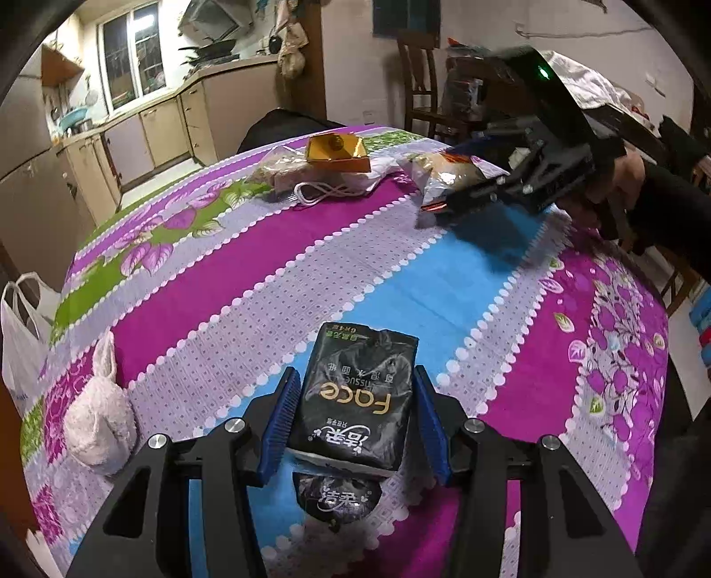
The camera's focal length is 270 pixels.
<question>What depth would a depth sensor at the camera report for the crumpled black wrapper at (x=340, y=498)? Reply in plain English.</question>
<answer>I'd say 8.2 centimetres.</answer>
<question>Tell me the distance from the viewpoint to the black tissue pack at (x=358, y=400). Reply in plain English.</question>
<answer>Maybe 10.1 centimetres.</answer>
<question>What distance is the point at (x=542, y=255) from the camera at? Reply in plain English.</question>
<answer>Close to 18.4 centimetres.</answer>
